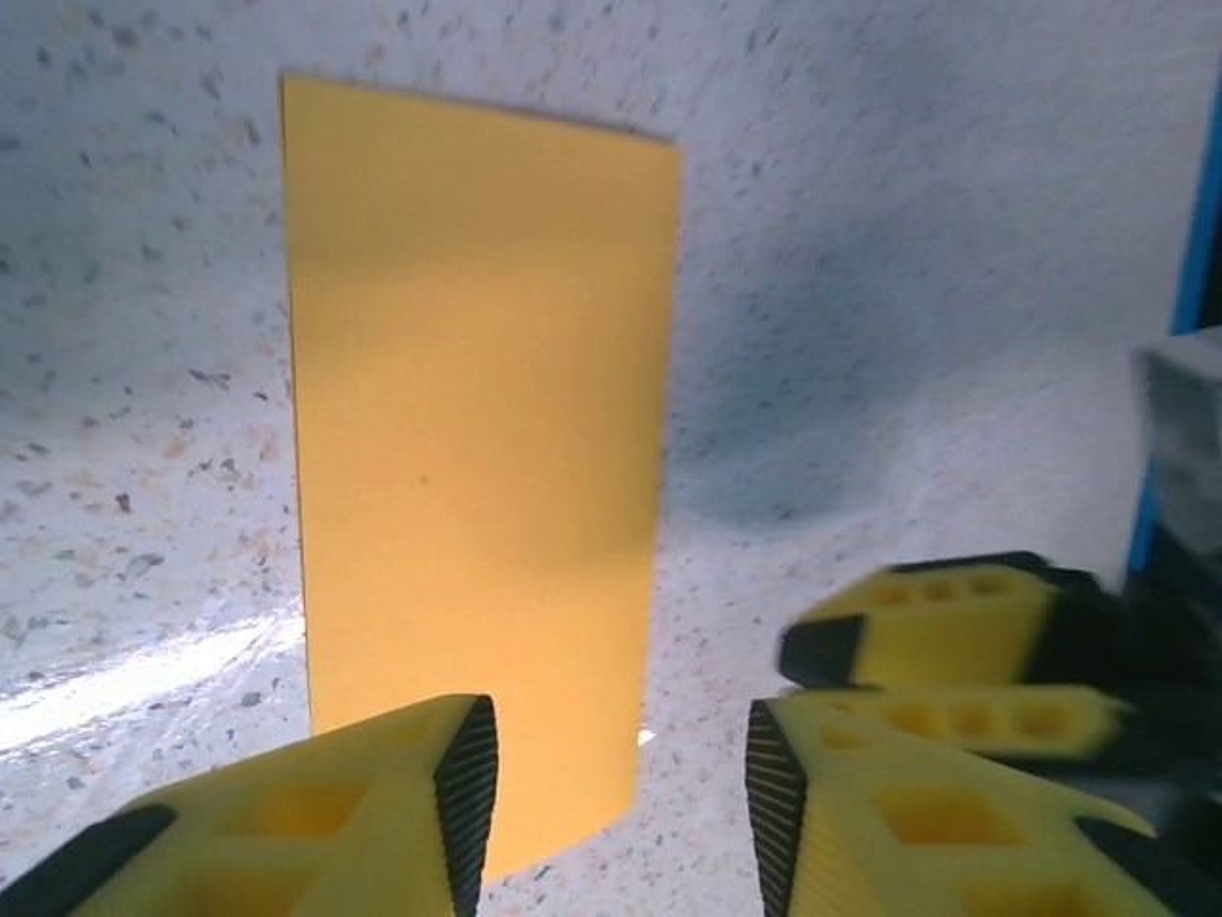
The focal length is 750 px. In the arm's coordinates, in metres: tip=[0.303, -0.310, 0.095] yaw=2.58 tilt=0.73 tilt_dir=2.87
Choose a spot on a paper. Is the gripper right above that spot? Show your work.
Paper: pixel (482, 253)
Spot straight below the gripper: (359, 533)
Gap right in the picture: about 0.033 m
Gap up in the picture: about 0.057 m
Picture right, in the arm's axes = (cos(yaw), sin(yaw)) = (cos(2.58), sin(2.58)) = (-0.846, 0.533)
Picture up, in the arm's axes = (-sin(yaw), cos(yaw)) = (-0.533, -0.846)
Move = gap right * picture right + gap up * picture up = 0.033 * (-0.846, 0.533) + 0.057 * (-0.533, -0.846) = (-0.058, -0.031) m
Goal = tip + move = (0.303, -0.310) + (-0.058, -0.031) = (0.245, -0.341) m
Length of the move = sqrt((-0.058)^2 + (-0.031)^2) = 0.066 m
Lined up (within 0.02 m)? 0.066 >= 0.02, so no
